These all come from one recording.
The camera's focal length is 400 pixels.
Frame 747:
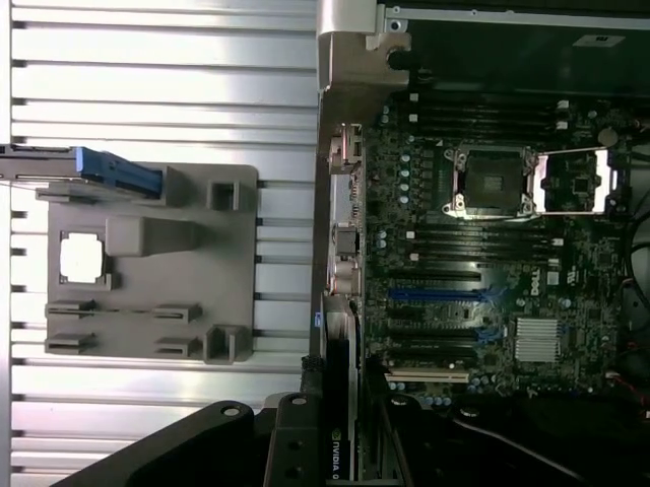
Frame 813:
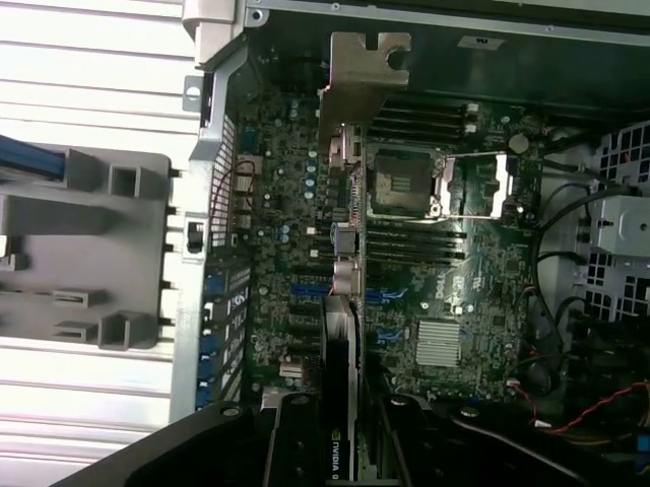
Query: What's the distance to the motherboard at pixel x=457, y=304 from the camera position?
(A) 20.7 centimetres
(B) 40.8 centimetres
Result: (B)
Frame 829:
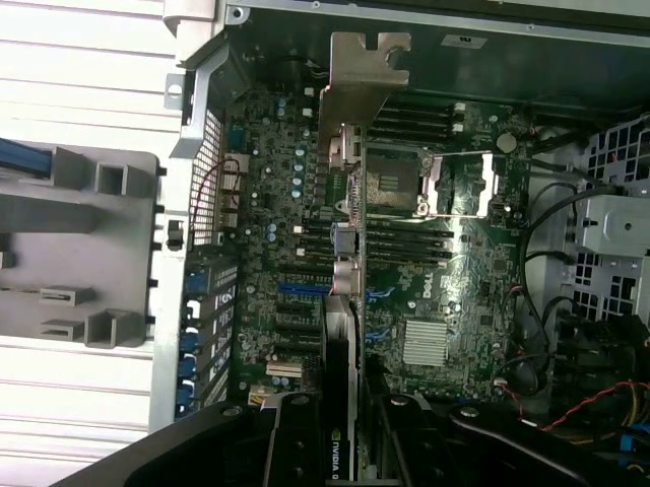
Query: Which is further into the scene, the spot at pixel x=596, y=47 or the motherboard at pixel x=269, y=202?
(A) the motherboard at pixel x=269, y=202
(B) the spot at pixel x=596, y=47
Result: (A)
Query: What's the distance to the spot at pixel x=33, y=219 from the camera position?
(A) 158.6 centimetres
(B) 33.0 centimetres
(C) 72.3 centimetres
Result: (B)
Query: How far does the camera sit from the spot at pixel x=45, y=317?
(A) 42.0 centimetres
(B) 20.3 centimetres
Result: (A)
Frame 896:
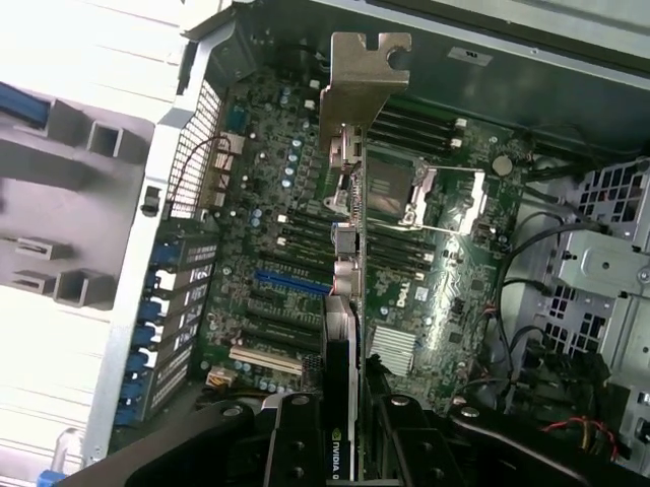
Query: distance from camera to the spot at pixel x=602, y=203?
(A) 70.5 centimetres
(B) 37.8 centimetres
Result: (B)
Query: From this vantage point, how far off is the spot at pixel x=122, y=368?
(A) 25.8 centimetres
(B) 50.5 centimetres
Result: (A)
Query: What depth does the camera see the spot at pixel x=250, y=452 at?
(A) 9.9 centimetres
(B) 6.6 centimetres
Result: (A)
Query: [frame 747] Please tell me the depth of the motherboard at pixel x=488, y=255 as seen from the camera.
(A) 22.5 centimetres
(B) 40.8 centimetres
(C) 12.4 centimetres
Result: (B)
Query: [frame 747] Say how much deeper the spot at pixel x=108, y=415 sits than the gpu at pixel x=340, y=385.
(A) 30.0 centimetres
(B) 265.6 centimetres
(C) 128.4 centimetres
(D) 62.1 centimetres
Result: (A)
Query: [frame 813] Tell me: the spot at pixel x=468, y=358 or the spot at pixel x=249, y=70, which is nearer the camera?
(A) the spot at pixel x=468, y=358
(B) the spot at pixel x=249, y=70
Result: (B)
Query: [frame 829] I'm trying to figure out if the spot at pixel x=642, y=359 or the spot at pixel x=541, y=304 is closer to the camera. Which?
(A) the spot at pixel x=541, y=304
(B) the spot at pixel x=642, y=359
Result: (B)
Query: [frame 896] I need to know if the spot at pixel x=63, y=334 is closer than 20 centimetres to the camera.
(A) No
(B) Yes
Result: (A)
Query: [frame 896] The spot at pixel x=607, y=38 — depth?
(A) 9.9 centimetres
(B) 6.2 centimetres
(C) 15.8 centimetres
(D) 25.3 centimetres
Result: (D)
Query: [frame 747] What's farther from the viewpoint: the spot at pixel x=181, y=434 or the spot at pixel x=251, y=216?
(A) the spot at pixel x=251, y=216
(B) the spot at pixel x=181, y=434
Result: (A)
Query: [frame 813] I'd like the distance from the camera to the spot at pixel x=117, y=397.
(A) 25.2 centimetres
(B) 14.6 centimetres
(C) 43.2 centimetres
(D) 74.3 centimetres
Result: (C)
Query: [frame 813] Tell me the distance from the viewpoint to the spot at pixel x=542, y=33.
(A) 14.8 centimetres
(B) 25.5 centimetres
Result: (B)
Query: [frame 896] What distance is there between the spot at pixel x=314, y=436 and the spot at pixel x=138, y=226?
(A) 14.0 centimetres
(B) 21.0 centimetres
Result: (B)
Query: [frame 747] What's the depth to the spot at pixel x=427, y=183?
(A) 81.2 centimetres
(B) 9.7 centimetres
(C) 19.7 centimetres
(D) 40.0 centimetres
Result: (D)
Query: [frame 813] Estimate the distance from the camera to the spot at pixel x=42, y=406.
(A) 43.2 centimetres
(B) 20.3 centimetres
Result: (A)
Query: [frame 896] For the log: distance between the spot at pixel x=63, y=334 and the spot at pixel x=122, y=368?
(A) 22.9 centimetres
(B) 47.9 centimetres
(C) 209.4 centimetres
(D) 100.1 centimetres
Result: (A)
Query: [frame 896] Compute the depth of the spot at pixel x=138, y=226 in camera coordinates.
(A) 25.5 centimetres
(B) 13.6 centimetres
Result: (A)
